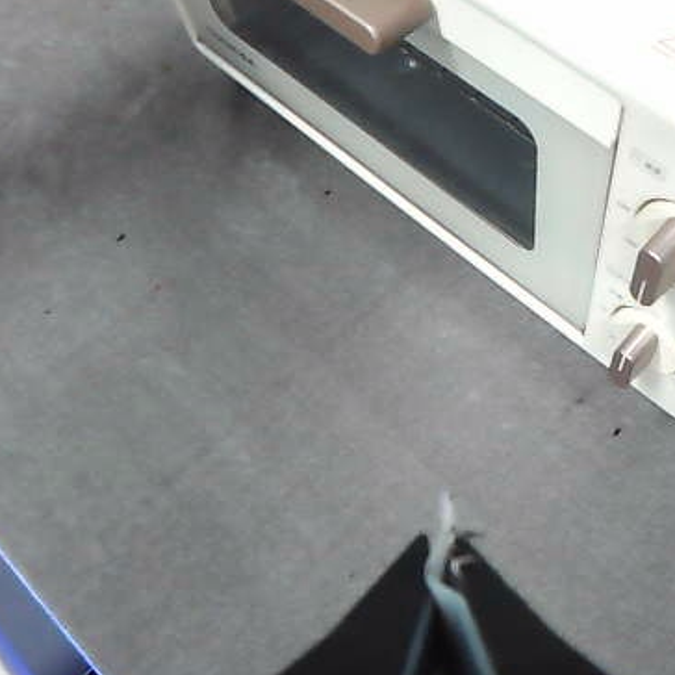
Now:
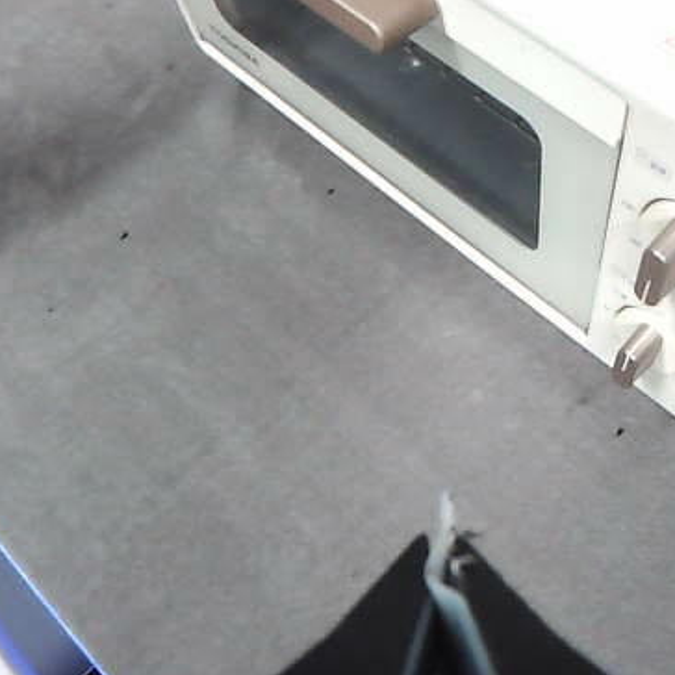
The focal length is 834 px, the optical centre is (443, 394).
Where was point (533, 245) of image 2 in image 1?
[529, 246]
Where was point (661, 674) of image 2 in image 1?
[658, 673]
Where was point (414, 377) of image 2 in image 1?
[411, 377]
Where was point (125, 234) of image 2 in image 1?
[122, 236]
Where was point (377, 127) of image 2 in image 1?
[373, 127]
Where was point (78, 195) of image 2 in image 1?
[75, 197]
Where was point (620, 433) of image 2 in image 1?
[617, 432]
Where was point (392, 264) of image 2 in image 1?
[389, 264]
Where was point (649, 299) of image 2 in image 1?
[645, 299]
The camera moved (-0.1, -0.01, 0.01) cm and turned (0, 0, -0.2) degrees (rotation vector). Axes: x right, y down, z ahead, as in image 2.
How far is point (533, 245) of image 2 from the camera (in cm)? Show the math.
In image 1: (529, 246)
Lens distortion: small
Without the rotation = (529, 246) rotated by (0, 0, 0.2) degrees = (530, 246)
Disparity in x = 530 − 533 = -3 px, too small to triangulate
Depth by eye ≈ 38.0 cm
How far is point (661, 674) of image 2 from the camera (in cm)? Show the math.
In image 1: (658, 673)
Lens distortion: small
Without the rotation = (658, 673) rotated by (0, 0, 0.2) degrees = (657, 674)
Disparity in x = 657 − 661 = -4 px, too small to triangulate
Depth by eye ≈ 37.6 cm
